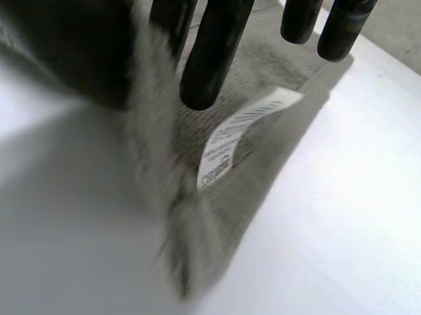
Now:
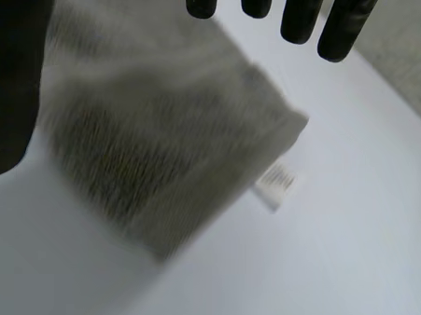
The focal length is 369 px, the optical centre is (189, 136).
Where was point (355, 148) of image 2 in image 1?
out of view
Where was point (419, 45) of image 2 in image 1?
out of view
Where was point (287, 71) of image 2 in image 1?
[343, 82]
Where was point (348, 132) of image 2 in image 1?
[420, 134]
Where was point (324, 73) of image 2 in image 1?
[372, 77]
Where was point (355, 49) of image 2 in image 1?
[381, 49]
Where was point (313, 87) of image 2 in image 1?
[370, 94]
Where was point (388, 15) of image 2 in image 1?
[410, 9]
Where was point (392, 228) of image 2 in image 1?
out of view
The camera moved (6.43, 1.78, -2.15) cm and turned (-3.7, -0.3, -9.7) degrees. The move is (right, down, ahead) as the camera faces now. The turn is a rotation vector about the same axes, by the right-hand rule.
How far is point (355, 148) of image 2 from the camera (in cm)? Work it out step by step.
In image 1: out of view, so can't triangulate
Depth ≈ 37.1 cm
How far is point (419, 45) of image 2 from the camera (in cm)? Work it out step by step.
In image 1: out of view, so can't triangulate
Depth ≈ 56.0 cm
